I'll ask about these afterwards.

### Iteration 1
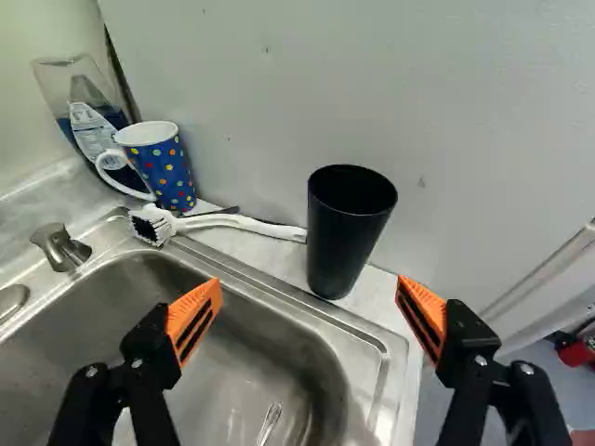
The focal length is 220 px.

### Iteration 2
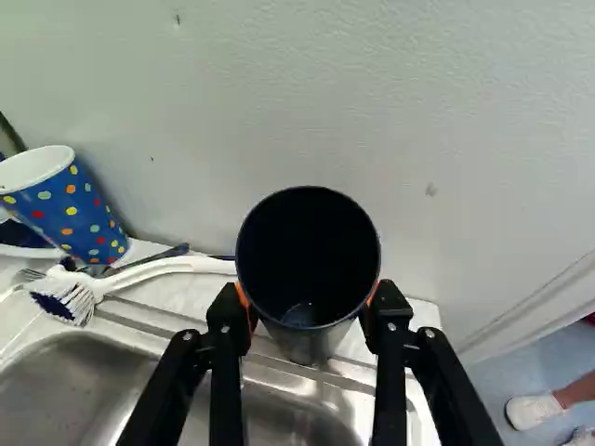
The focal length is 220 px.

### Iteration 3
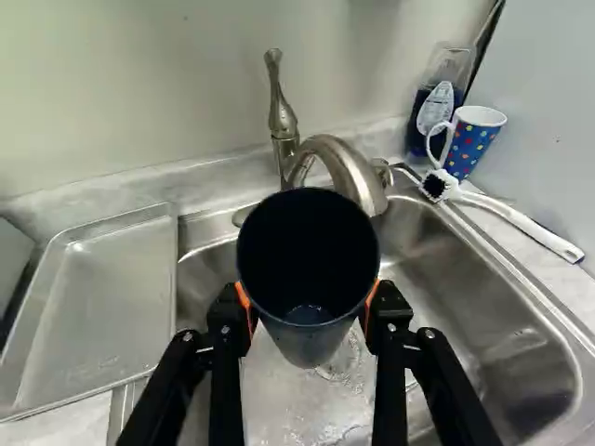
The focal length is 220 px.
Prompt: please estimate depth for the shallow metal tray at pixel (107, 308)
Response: Maybe 34.2 centimetres.

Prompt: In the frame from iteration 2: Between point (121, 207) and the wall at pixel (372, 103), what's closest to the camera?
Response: The wall at pixel (372, 103), it seems.

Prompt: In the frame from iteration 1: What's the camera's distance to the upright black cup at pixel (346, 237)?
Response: Close to 21.4 centimetres.

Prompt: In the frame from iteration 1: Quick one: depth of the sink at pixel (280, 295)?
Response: About 31.9 centimetres.

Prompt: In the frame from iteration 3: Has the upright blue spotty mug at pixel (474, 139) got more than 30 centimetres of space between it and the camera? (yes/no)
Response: Yes

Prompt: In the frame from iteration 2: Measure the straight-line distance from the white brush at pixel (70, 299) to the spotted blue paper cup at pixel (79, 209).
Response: Approximately 10.0 centimetres.

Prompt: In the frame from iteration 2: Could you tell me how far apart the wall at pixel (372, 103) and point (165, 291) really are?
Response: It's about 31.2 centimetres.

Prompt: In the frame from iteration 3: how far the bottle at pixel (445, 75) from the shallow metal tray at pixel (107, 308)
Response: Roughly 72.5 centimetres.

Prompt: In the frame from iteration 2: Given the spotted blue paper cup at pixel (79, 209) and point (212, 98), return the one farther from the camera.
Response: That would be the spotted blue paper cup at pixel (79, 209).

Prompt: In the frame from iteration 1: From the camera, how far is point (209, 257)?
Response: Point (209, 257) sits about 35.9 centimetres away.

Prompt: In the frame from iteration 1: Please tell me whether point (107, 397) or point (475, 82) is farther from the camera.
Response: Looks like point (475, 82).

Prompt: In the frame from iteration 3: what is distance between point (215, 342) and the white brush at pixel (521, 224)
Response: Straight line: 53.7 centimetres.

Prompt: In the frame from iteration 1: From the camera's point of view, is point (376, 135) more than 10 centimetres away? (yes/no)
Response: Yes

